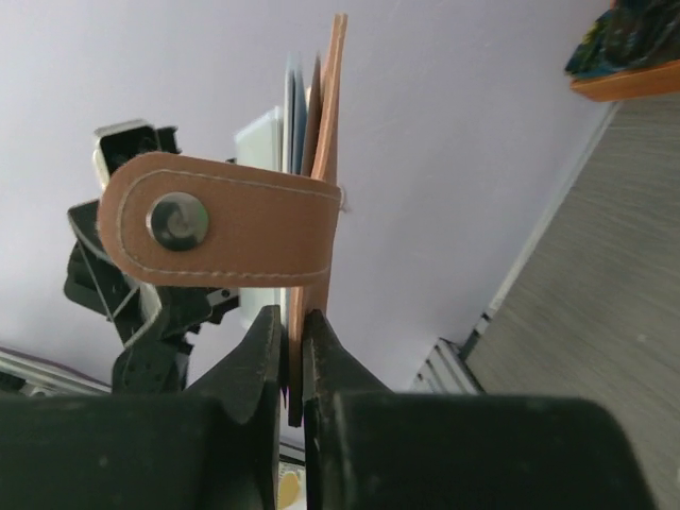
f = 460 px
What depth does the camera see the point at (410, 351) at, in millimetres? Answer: 783 millimetres
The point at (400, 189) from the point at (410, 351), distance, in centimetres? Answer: 27.5 centimetres
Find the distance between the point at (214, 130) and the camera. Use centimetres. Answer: 63.3 centimetres
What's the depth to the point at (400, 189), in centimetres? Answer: 69.1 centimetres
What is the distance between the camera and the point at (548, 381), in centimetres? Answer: 52.2 centimetres
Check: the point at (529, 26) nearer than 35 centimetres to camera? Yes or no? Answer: No
